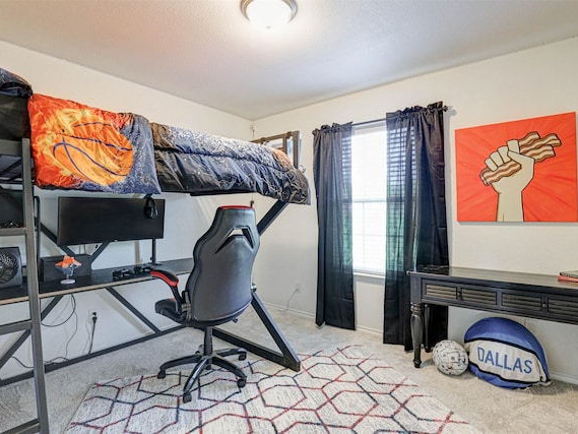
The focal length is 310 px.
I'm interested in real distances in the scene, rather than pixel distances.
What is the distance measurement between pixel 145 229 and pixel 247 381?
1.66 metres

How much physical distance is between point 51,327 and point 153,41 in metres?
2.41

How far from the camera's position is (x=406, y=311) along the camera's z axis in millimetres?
2836

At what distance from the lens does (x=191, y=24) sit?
2077 millimetres

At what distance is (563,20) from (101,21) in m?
3.09

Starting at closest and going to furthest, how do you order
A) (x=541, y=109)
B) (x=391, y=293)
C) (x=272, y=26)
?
(x=272, y=26) → (x=541, y=109) → (x=391, y=293)

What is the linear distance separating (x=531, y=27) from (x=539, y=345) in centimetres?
226

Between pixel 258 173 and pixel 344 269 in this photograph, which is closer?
pixel 258 173

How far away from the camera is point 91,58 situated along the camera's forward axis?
2554mm

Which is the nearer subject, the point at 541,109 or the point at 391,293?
the point at 541,109

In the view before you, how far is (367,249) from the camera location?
10.9 ft

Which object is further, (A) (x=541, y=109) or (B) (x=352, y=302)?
(B) (x=352, y=302)

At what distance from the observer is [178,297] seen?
2.09 metres

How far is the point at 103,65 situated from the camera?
2681 mm

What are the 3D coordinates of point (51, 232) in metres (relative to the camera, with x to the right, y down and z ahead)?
(-1.91, 0.12, 2.48)

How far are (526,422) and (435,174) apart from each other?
6.04ft

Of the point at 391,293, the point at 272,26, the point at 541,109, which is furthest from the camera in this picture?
the point at 391,293

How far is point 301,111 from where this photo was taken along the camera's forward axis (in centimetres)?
378

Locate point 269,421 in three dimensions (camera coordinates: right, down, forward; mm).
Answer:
(-114, 1215, 1835)

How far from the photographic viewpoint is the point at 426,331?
268 cm

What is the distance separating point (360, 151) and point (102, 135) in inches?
98.9

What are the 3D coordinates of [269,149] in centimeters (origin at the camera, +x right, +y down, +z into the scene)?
(-14, -51, 232)

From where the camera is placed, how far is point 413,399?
6.68 feet
